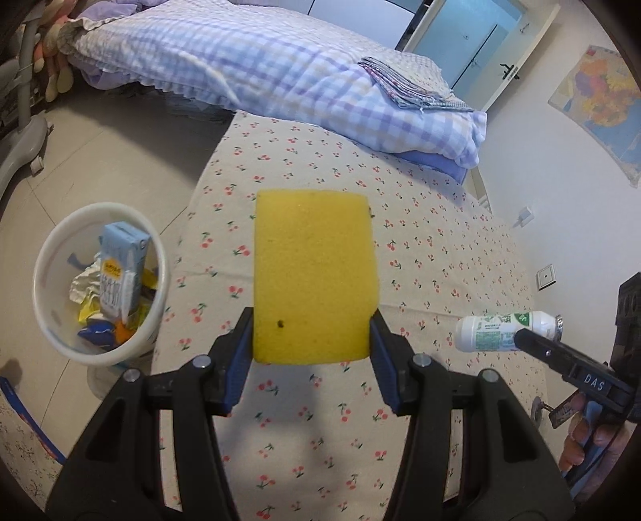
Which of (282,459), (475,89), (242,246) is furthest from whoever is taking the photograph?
(475,89)

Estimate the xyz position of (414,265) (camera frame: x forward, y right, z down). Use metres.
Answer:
(0.318, 0.142, 0.017)

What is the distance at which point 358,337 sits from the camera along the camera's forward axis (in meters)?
0.103

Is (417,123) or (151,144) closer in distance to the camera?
(417,123)

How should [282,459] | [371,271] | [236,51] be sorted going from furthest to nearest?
[236,51] > [282,459] > [371,271]

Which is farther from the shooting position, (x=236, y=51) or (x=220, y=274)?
(x=236, y=51)

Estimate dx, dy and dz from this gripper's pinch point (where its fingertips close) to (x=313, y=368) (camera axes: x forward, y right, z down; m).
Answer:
(0.077, 0.002, 0.070)

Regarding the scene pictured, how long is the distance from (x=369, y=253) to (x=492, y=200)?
1594 mm

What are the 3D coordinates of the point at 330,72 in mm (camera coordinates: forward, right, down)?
(401, 39, -364)

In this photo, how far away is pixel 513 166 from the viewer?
1.118 metres

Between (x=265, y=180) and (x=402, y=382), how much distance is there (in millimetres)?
288

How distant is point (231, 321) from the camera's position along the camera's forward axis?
0.207 meters

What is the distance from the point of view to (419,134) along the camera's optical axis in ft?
1.209

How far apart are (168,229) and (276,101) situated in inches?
15.76

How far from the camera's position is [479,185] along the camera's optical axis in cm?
138.3

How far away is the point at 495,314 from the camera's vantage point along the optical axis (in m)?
0.337

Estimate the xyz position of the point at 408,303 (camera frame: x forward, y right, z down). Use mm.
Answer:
(281, 119, 61)

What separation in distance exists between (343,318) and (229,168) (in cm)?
27.3

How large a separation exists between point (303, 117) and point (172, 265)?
36.6 centimetres

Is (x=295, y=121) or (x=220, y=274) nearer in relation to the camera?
(x=220, y=274)

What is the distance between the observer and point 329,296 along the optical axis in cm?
10.6

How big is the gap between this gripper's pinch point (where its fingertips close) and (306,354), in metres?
0.036

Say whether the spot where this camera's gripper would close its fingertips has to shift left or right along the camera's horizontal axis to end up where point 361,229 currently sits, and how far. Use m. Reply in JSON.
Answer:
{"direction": "right", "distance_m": 0.025}

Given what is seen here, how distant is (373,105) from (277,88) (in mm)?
199

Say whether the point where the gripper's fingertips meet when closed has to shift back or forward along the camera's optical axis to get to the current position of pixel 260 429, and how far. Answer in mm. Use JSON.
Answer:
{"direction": "forward", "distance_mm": 33}

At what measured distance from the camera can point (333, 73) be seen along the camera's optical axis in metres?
0.402

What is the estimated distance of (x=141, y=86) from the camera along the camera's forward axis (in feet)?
2.403
